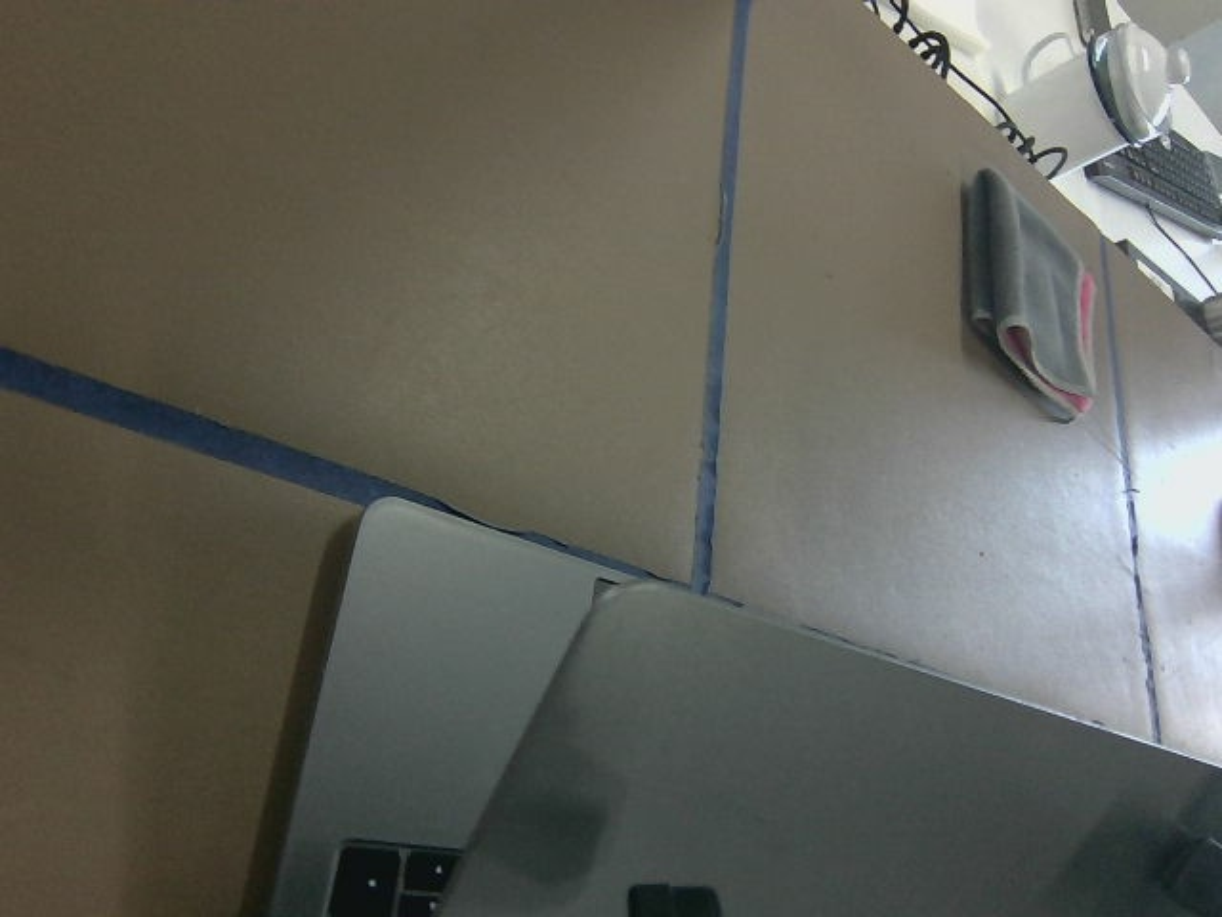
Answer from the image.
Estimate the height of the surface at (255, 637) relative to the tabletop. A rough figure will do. Approximately 0cm.
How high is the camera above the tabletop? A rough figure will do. Approximately 25cm.
